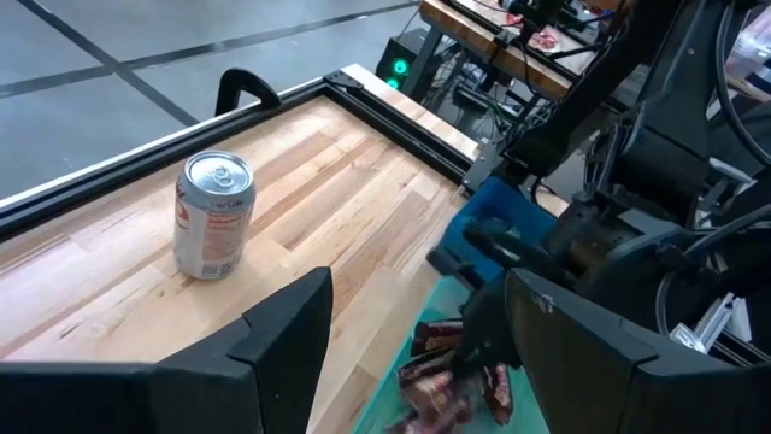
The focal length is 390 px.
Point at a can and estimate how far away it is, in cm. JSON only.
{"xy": [215, 182], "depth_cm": 32.5}
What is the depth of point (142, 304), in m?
0.355
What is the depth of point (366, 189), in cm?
59.0
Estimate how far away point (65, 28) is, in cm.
191.6
